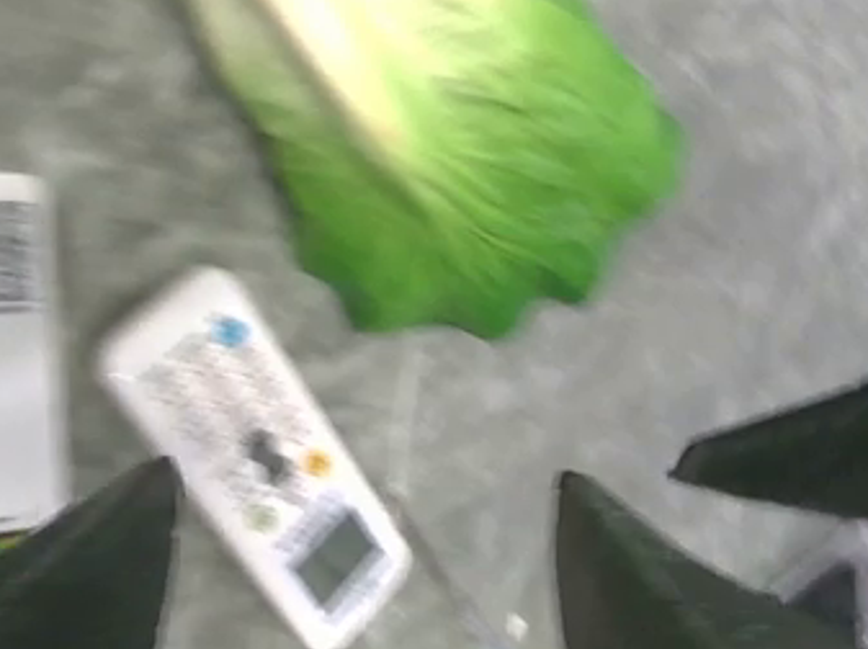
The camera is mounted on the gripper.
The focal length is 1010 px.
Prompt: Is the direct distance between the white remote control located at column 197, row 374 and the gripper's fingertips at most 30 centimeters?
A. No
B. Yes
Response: B

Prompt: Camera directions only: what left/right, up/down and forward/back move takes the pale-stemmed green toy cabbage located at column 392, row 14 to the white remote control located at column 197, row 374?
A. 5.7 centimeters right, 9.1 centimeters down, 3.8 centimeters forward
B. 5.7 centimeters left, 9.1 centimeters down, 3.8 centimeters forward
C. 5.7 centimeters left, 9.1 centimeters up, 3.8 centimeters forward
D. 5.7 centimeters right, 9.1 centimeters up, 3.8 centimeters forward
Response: B

